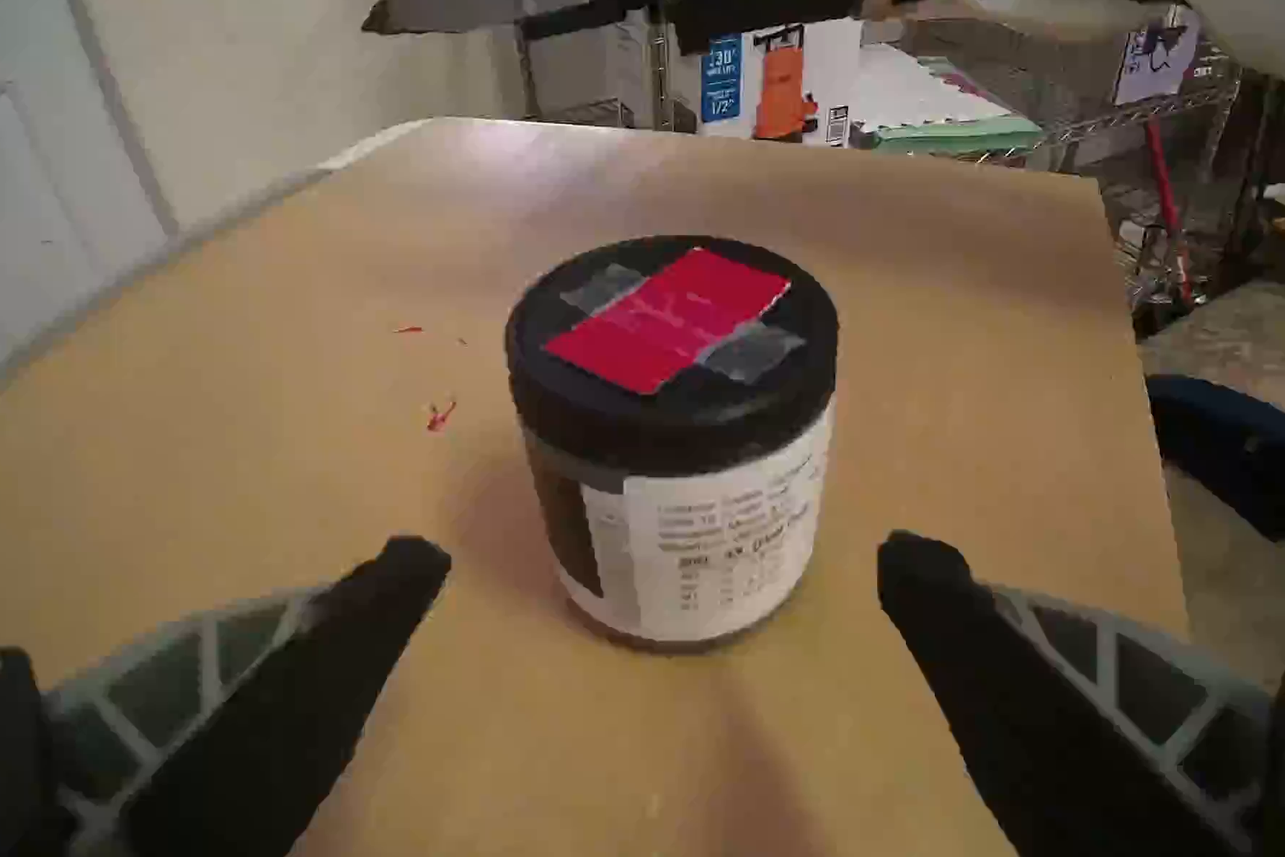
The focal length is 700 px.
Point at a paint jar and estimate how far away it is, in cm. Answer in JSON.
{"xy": [673, 363], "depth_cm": 13.5}
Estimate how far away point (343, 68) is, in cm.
91.4
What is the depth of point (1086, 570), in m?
0.188
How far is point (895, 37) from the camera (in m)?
1.285
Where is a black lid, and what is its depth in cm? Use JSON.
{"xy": [705, 422], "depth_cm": 12.4}
